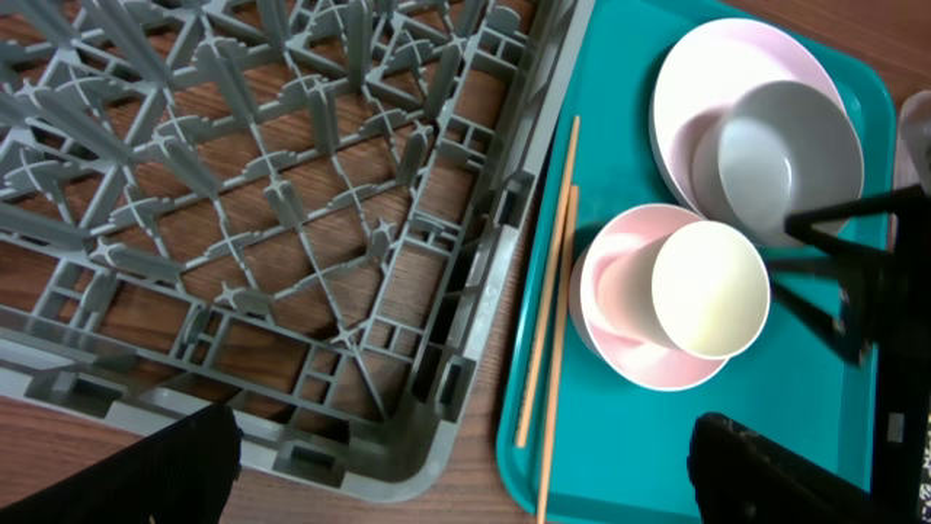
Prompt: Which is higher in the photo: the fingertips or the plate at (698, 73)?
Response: The plate at (698, 73).

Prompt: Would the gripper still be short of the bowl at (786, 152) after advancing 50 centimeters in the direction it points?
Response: No.

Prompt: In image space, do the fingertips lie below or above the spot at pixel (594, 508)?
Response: Above.

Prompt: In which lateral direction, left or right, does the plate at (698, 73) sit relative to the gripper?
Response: right

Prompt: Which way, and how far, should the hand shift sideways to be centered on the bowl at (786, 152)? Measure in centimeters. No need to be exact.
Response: right: 26

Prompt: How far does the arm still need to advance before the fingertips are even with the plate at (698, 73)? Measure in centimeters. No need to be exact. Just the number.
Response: 33

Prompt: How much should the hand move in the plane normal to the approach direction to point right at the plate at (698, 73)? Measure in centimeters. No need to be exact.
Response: right: 19 / up: 4

